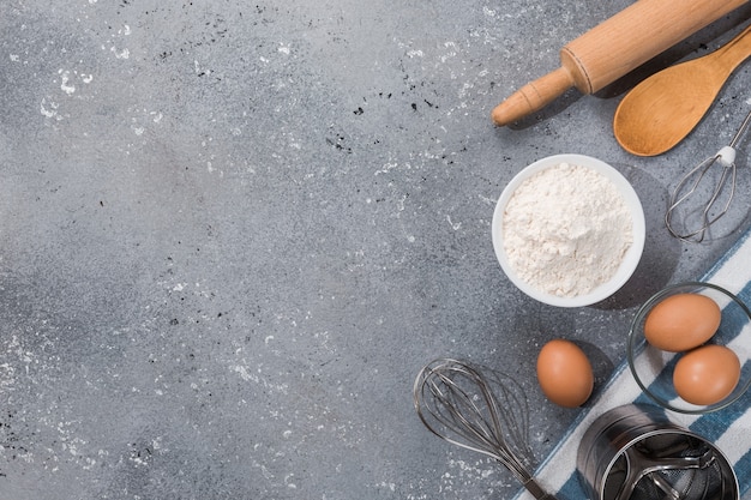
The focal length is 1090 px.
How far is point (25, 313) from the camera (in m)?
0.896
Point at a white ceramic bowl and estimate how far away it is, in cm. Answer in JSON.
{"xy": [626, 259], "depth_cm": 82.6}
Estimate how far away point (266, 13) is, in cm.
87.7
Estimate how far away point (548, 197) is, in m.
0.818
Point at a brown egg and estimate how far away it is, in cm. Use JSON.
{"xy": [682, 321], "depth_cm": 79.0}
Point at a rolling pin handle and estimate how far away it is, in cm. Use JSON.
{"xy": [533, 97], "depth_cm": 82.9}
